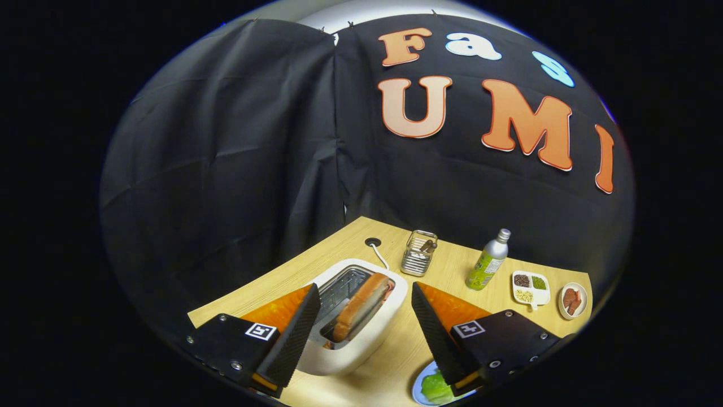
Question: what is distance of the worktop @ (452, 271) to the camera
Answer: 0.457 m

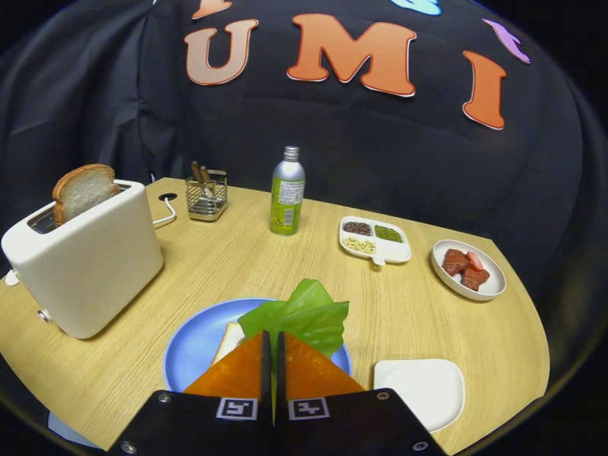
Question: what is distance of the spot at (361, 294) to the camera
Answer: 0.367 m

